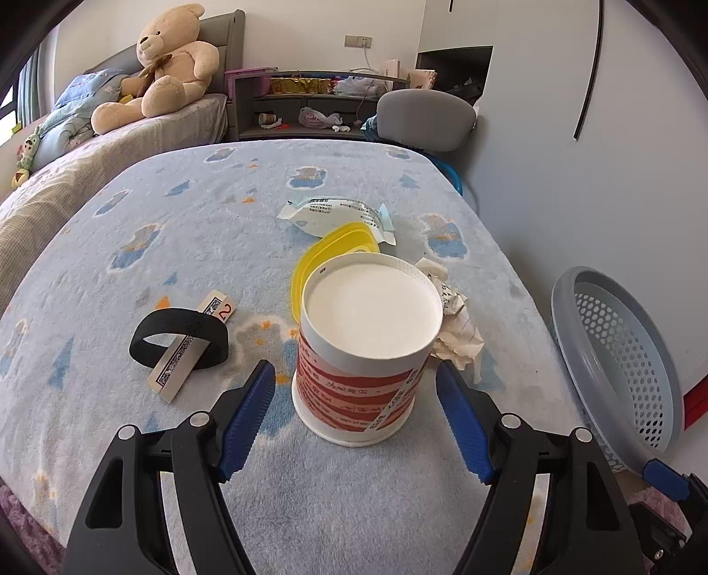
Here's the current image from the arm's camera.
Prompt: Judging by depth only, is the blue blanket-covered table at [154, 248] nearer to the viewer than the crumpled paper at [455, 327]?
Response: Nope

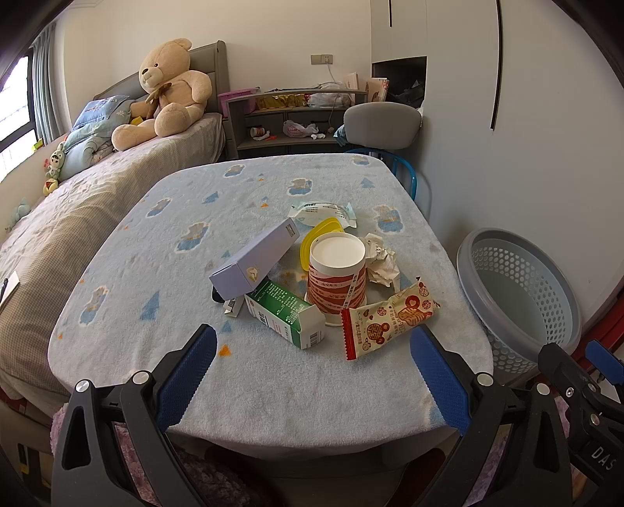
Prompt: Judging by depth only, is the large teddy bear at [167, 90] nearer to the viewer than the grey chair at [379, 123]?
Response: Nope

